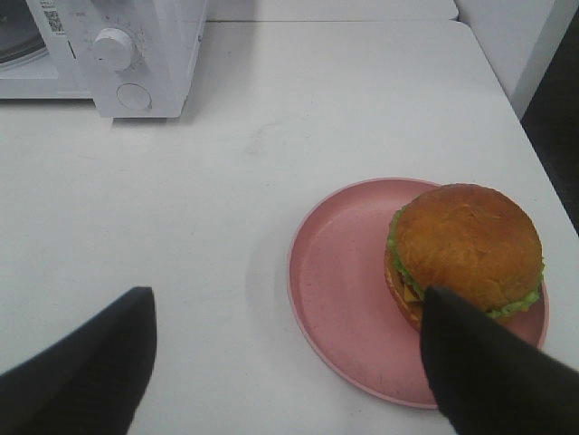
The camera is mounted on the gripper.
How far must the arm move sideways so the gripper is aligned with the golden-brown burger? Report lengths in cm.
right: 11.8

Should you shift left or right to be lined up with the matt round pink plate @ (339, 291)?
right

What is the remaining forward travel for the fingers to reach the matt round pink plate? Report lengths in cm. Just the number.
22.5

